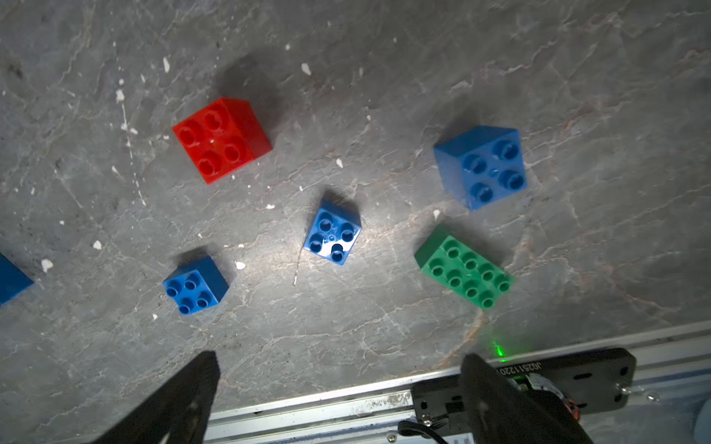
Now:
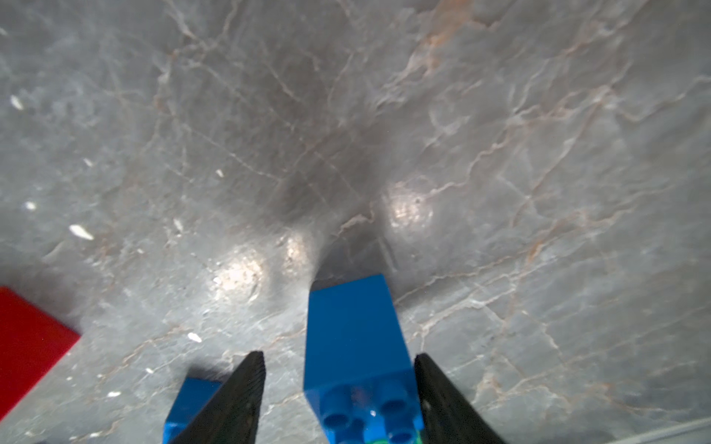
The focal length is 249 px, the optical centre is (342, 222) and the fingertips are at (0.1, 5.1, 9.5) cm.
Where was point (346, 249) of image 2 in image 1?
[451, 105]
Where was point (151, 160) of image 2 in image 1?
[362, 26]
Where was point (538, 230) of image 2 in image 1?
[570, 109]
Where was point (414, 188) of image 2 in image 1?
[500, 66]
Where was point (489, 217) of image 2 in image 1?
[541, 94]
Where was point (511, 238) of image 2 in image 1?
[553, 112]
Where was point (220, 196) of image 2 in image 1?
[391, 55]
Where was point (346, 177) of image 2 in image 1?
[463, 52]
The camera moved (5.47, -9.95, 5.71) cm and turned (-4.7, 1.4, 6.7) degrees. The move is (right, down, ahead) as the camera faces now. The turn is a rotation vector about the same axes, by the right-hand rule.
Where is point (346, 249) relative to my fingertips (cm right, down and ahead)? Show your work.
In image 1: (451, 105)
Lens distortion: small, but non-square pixels can throw off triangulation
Estimated depth ≈ 9.6 cm
Right of the camera = (x − centre x) × depth / focal length = (346 − 342) × 9.6 / 249 = 0.2 cm
Down from the camera = (y − centre y) × depth / focal length = (249 − 222) × 9.6 / 249 = 1.0 cm
From the fingertips = (right, down, depth) − fingertips = (0.2, 1.0, 9.6) − (0.1, 5.1, 9.5) = (0.1, -4.1, 0.1) cm
If I closed now, would that point be between the fingertips? no
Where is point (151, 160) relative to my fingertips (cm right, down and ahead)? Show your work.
In image 1: (362, 26)
Lens distortion: small
Corrected for the turn = (362, 26) rotated by (4.7, -1.4, -6.7) degrees = (331, -10)
Disparity in x = 331 − 151 = 180 px
Pixels from centre = 331 − 342 = -11 px
Depth = (focal length × move right − pixels from centre × move ahead) / disparity = (249 × 5.47 − (-11) × 5.71) / 180 = (1362.03 − (-62.81)) / 180 = 1424.84 / 180 = 7.9 cm
Right of the camera ≈ -6.1 cm
Down from the camera ≈ -1.8 cm
From the fingertips = (right, down, depth) − fingertips = (-6.1, -1.8, 7.9) − (0.1, 5.1, 9.5) = (-6.2, -6.9, -1.6) cm
If I closed now, would that point be between the fingertips? no
